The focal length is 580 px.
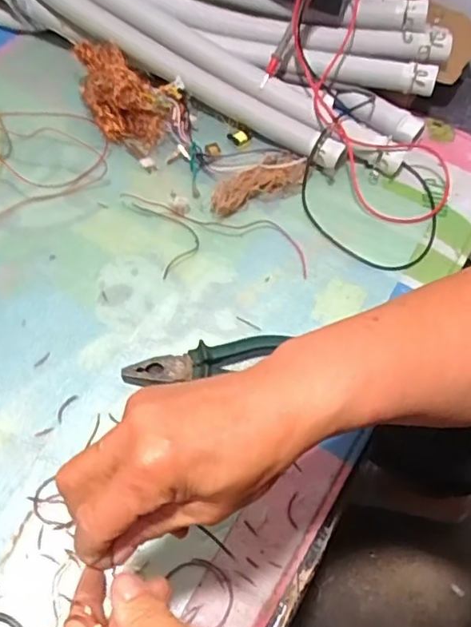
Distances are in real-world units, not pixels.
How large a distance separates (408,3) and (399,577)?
2.234 feet

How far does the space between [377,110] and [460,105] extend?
14.4 cm

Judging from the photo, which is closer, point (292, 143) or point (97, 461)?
point (97, 461)

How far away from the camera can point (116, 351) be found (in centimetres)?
54.7

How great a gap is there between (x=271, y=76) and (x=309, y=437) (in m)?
0.511

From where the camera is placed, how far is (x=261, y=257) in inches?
23.82

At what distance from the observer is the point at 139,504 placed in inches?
9.91

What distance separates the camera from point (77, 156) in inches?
26.18

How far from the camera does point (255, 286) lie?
59.0 cm

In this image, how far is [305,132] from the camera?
663 millimetres

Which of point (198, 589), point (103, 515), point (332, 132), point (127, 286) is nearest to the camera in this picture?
point (103, 515)

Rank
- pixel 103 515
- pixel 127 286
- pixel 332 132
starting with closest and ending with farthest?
pixel 103 515
pixel 127 286
pixel 332 132

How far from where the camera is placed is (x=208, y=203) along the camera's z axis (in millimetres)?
627

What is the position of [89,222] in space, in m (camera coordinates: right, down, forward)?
(-0.157, -0.097, 0.624)

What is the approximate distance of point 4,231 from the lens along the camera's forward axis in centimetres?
60.9

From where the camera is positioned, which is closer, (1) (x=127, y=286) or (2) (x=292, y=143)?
(1) (x=127, y=286)

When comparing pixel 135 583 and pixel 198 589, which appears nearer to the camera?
pixel 135 583

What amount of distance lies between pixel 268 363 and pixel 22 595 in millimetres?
301

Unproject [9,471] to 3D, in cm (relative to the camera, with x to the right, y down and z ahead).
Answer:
(-19.4, 13.6, 48.7)

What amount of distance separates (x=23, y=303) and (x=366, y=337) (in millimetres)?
384

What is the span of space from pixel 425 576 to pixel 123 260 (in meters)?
0.542

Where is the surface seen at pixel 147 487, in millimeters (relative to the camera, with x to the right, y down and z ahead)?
(-39, 77, 249)

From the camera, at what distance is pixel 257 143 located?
682mm
